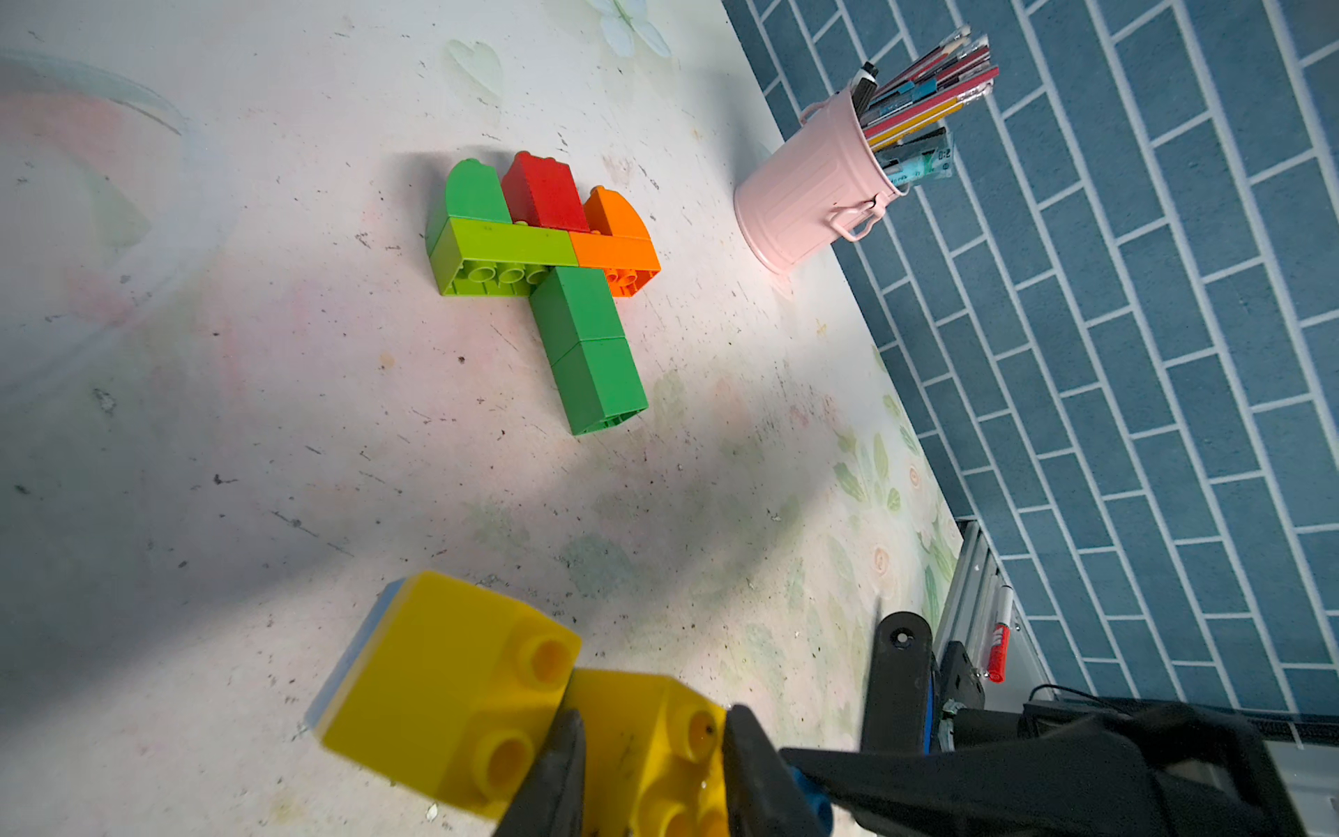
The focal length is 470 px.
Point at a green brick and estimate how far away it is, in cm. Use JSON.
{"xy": [597, 379], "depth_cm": 24.0}
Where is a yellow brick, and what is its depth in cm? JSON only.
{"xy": [439, 710], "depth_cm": 7.5}
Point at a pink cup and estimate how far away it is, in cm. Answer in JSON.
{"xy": [820, 190], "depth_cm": 38.5}
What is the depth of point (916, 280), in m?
0.59
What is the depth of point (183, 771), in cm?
14.2
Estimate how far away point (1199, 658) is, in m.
0.56
